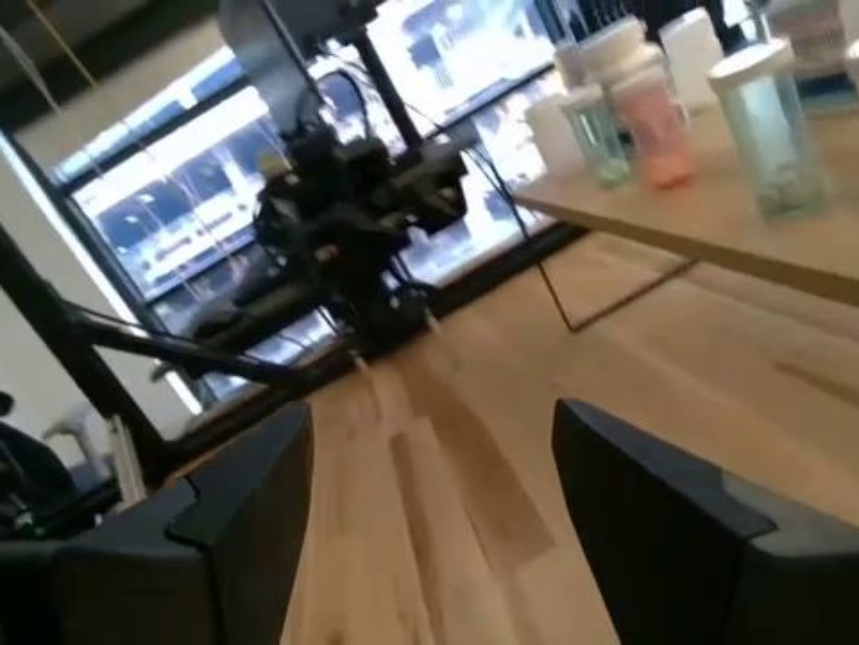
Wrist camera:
To aim the arm at the white cap at (x=766, y=56), jog it 12.1 cm to the right and 7.2 cm up.
Projected onto the approach axis, the distance from the fingertips to the white cap at (x=766, y=56) comes to 12.4 cm.
